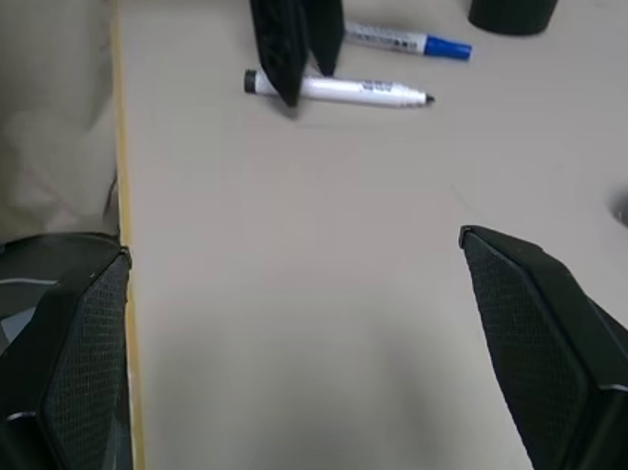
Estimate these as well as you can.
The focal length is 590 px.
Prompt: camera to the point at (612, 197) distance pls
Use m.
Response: I'd estimate 0.301 metres.

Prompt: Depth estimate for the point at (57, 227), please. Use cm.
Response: It's about 113.9 centimetres away.

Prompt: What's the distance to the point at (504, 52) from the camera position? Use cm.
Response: Approximately 41.5 centimetres.

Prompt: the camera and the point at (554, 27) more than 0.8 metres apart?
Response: nope

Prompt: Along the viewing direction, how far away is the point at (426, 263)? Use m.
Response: About 0.250 metres from the camera.

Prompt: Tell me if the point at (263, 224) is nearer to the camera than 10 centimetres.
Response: nope

